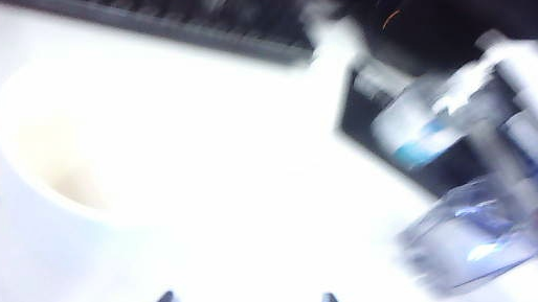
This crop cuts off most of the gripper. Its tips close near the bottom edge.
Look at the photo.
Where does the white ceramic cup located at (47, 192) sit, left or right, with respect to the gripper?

left

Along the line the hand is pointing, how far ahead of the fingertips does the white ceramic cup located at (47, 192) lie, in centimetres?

6.2

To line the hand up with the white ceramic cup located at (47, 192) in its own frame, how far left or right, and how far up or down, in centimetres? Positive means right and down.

(-7.5, 2.4)

